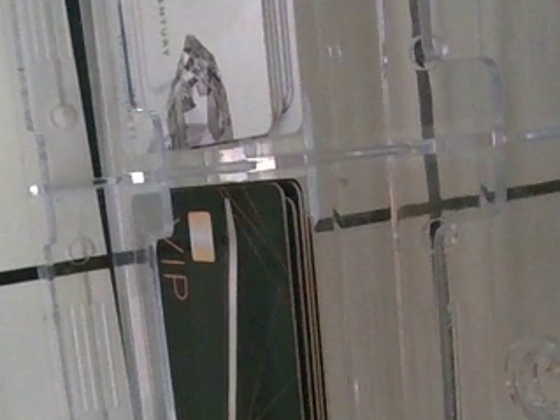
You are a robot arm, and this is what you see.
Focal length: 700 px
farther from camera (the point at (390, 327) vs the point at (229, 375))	The point at (390, 327)
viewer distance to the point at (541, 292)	23.5 cm
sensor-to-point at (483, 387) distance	23.0 cm
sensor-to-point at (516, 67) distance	22.9 cm
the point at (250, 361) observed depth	14.2 cm
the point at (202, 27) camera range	14.2 cm
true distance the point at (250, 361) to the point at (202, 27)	6.8 cm
